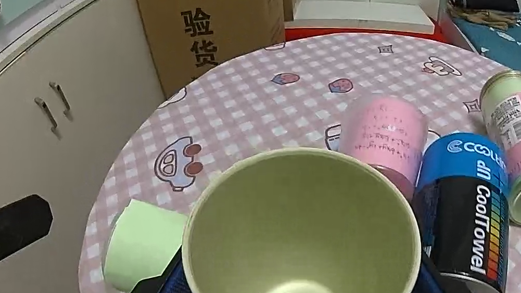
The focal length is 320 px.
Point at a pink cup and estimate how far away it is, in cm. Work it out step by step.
Location: (383, 130)
Opposite edges: (341, 133), (422, 153)
Size in the image = √((422 − 341)² + (153 − 133)²) = 83 px
Actual size ≈ 6.0 cm
Distance from the camera = focal length × actual size ÷ size in the image = 320 × 6.0 ÷ 83 = 23.1 cm
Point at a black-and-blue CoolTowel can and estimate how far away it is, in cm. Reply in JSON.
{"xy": [461, 189], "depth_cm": 16.3}
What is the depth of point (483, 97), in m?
0.274
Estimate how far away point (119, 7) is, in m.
0.844
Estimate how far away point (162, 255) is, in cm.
16.0
